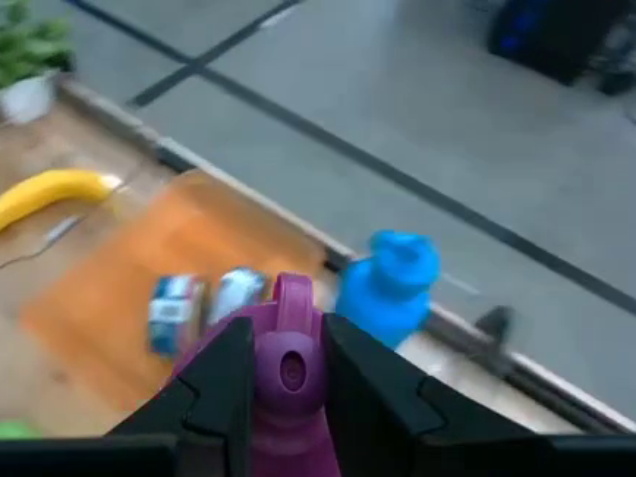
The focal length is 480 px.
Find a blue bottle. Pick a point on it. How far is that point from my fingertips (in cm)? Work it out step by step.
Where the fingertips would meet: pixel (297, 341), depth ≈ 10.9 cm
Blue bottle: pixel (389, 279), depth ≈ 35.2 cm
Forward = object depth − fingertip depth = 35.2 − 10.9 = 24.3 cm
Right of the fingertips ≈ 9.1 cm
Down from the fingertips ≈ -0.4 cm
Total distance = √(forward² + right² + down²) = √(24.3² + 9.1² + (-0.4)²) = 26.0 cm
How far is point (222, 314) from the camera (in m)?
0.433
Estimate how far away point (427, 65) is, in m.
2.276
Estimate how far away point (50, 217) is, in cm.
56.9
